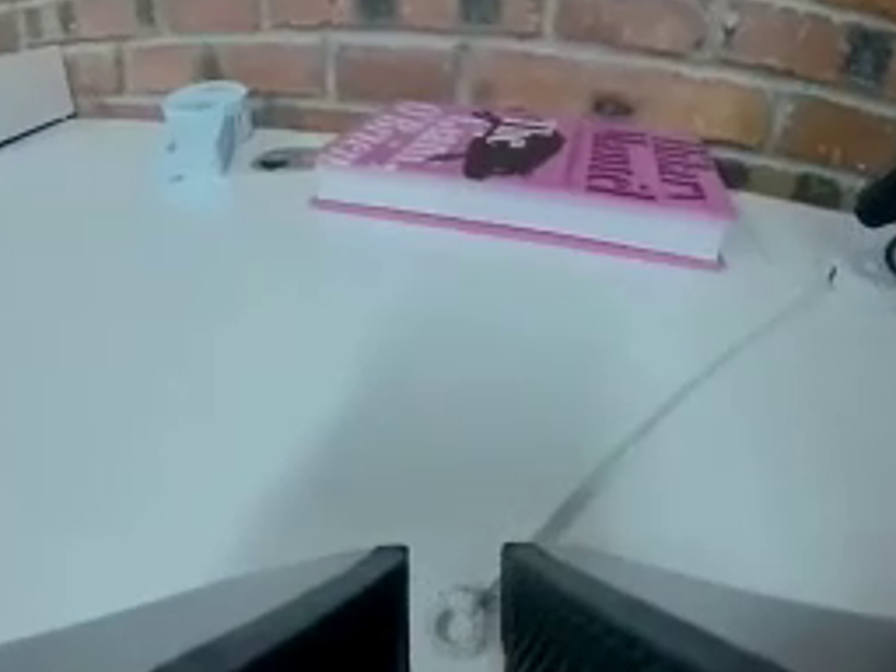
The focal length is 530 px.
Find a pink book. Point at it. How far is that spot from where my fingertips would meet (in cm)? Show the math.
Where the fingertips would meet: at (489, 538), depth ≈ 11.0 cm
Pink book: at (593, 183), depth ≈ 27.3 cm
Ahead = object depth - fingertip depth = 27.3 - 11.0 = 16.3 cm
Right of the fingertips ≈ 6.7 cm
Down from the fingertips ≈ -11.4 cm
Total distance = √(ahead² + right² + down²) = √(16.3² + 6.7² + (-11.4)²) = 21.0 cm
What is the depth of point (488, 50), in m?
0.38
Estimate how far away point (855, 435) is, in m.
0.17
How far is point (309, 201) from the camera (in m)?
0.32
